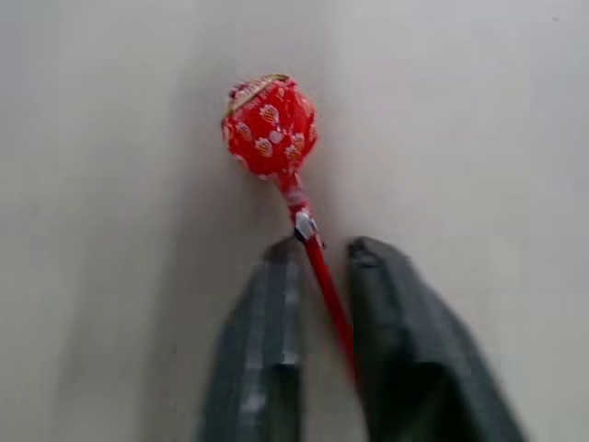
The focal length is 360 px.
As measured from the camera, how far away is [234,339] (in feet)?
0.216

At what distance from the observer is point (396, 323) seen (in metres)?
0.065

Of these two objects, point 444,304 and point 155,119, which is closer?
point 444,304

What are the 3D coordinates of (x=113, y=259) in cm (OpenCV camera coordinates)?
(-5.1, 1.1, 10.4)

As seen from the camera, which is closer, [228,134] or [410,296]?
[410,296]

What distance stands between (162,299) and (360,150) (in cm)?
7.3

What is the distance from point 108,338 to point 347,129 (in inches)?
3.63

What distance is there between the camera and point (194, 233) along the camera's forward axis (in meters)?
0.108

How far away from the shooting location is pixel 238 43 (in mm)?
123

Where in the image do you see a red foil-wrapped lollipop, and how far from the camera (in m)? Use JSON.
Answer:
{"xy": [271, 123], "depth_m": 0.096}

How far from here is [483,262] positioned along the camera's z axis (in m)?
0.101

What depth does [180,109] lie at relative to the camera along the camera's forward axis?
0.385 ft

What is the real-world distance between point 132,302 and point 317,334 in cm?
5.2

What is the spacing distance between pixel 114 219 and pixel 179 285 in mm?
28

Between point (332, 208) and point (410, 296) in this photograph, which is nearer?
point (410, 296)

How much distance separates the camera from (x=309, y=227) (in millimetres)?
94

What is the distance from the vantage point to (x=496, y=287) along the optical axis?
0.099 meters

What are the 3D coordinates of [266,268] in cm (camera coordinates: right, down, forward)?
(-0.5, 1.1, 8.1)
